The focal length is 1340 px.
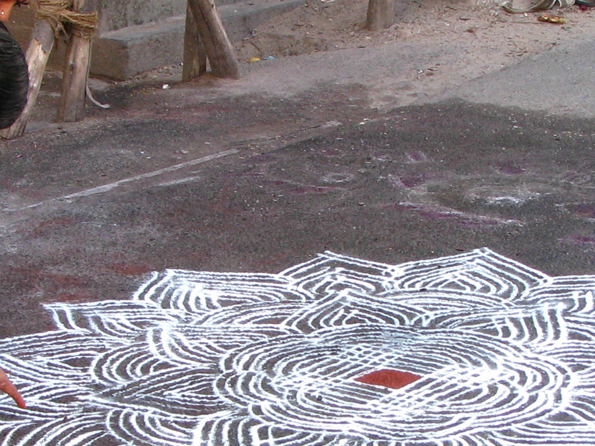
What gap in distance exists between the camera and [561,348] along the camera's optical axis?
3091 mm

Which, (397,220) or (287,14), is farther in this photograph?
(287,14)

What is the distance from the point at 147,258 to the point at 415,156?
4.00 ft

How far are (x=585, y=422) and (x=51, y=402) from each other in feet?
3.61

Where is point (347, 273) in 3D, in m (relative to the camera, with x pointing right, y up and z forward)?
(0.13, -0.13, 3.55)

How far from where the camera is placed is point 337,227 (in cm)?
388

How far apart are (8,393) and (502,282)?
1.45 metres

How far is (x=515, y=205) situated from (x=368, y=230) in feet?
1.61

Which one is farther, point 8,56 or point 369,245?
point 369,245

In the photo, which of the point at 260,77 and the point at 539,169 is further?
the point at 260,77

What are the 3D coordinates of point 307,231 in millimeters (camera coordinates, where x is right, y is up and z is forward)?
(28, -23, 3857)

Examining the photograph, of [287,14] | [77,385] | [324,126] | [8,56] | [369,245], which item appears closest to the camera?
[8,56]

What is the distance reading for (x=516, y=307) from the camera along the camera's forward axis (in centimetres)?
332

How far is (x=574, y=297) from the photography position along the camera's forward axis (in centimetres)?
337

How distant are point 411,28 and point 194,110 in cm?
148

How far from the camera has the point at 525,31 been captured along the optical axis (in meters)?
6.16

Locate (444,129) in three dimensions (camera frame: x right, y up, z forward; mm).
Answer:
(518, 331, 4818)

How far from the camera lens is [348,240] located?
3789mm

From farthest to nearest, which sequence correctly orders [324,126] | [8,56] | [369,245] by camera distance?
[324,126], [369,245], [8,56]

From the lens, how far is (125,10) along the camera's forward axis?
5776mm

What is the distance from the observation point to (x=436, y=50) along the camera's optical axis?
5.91 m

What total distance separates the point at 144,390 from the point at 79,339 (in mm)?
322

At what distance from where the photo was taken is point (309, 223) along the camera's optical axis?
3.91 meters
